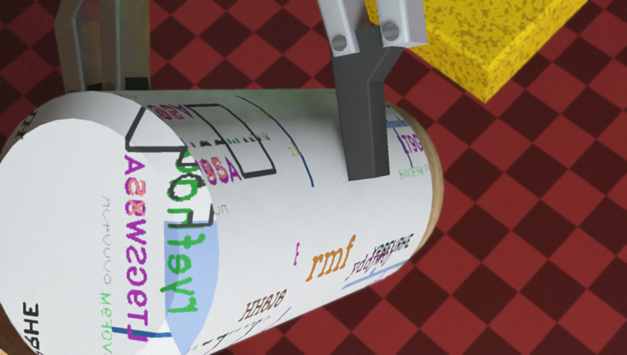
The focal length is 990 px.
**Question:** Need depth of the spot at (356,59) from the camera.
(A) 15.8 cm (B) 73.4 cm (C) 44.0 cm (D) 26.4 cm
**Answer:** D

**Question:** Of the two, the jar at (197,217) and the spot at (55,4), which one is farther back?
(A) the spot at (55,4) (B) the jar at (197,217)
**Answer:** A

**Question:** Say the depth of the spot at (105,272).
(A) 13.9 cm (B) 21.8 cm (C) 8.8 cm (D) 5.6 cm
**Answer:** B

**Question:** How far does the spot at (137,22) lie from the point of view of this shot?
(A) 64.3 cm (B) 30.4 cm
**Answer:** B

**Question:** What distance separates the spot at (266,305) from the camera?
(A) 33.6 cm (B) 47.2 cm (C) 24.0 cm
**Answer:** C

**Question:** From the jar at (197,217), how far is the spot at (225,184)?
**Answer:** 1.2 cm

**Question:** Which is nearer in depth, the spot at (138,63) or the spot at (225,184)?
(A) the spot at (225,184) (B) the spot at (138,63)
**Answer:** A

**Question:** Give an estimate of the distance between the spot at (356,59) and the spot at (137,22).
(A) 7.8 cm (B) 11.1 cm (C) 3.9 cm (D) 5.5 cm
**Answer:** A

